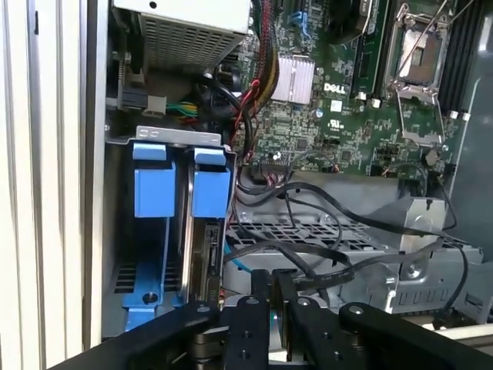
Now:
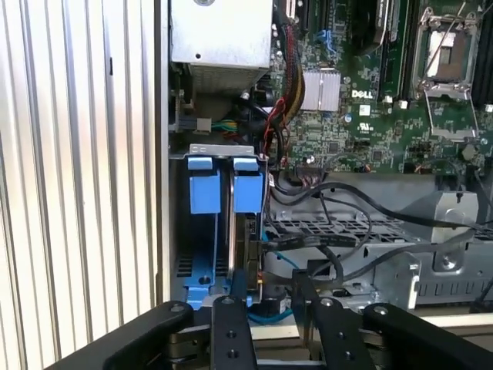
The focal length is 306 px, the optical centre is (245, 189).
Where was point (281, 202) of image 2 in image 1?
[243, 202]
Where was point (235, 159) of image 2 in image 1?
[196, 150]
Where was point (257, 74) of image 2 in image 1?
[229, 43]
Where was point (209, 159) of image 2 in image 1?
[163, 147]
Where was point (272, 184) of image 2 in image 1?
[236, 182]
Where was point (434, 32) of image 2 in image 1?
[409, 31]
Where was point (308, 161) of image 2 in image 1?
[274, 157]
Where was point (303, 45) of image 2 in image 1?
[276, 26]
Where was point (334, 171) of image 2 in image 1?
[301, 170]
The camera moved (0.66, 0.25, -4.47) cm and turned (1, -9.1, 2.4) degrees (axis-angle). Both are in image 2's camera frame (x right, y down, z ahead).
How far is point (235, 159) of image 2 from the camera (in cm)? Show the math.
Same point in image 1: (196, 150)
Lens distortion: small
Without the rotation = (196, 150) rotated by (-1, 9.1, -2.4) degrees = (244, 157)
Disparity in x = 244 − 235 = 9 px, too small to triangulate
Estimated depth ≈ 21.0 cm
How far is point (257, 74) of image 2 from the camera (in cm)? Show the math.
Same point in image 1: (229, 43)
Lens distortion: small
Without the rotation = (229, 43) rotated by (-1, 9.1, -2.4) degrees = (272, 49)
Disparity in y = 49 − 74 = -25 px
Pixels from centre = 49 − 189 = -140 px
Depth = (focal length × move down − pixels from centre × move ahead) ÷ disparity = (306 × 0.25 − (-140) × (-4.47)) ÷ (-25) = (76.5 − 625.8) ÷ (-25) = -549.3 ÷ (-25) = 22.0 cm
